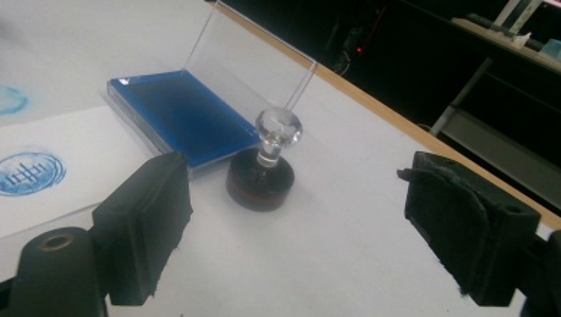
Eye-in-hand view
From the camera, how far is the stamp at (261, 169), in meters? About 0.239 meters from the camera.
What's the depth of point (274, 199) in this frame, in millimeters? Its depth is about 237 millimeters.
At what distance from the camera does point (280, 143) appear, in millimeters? That's 214 millimeters.
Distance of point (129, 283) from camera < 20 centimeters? Yes.
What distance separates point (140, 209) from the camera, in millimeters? Point (140, 209) sits about 67 millimeters away.
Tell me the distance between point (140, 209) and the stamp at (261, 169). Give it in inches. Straight line: 6.8 inches.
